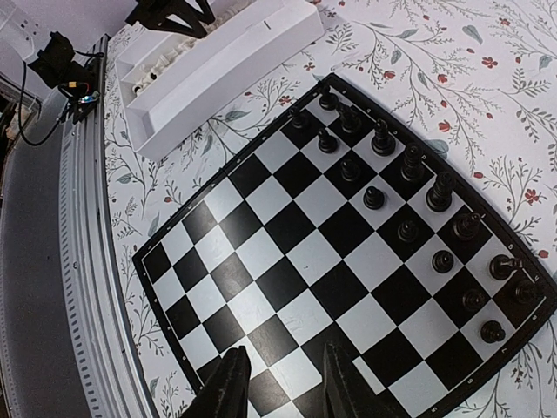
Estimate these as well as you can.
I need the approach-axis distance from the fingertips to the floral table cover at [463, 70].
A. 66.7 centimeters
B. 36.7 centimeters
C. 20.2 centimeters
C. 20.2 centimeters
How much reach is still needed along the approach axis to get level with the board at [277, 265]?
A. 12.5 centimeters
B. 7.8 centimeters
A. 12.5 centimeters
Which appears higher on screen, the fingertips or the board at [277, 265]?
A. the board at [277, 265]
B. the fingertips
A. the board at [277, 265]
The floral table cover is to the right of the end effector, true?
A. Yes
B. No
A. Yes
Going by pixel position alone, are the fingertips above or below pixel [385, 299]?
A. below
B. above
A. below
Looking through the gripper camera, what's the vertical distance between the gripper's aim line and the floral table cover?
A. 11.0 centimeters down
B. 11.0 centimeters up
B. 11.0 centimeters up
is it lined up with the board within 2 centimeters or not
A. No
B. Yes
A. No
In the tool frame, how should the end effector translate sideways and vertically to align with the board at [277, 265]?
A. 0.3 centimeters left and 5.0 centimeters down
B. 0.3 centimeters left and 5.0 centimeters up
A. 0.3 centimeters left and 5.0 centimeters down
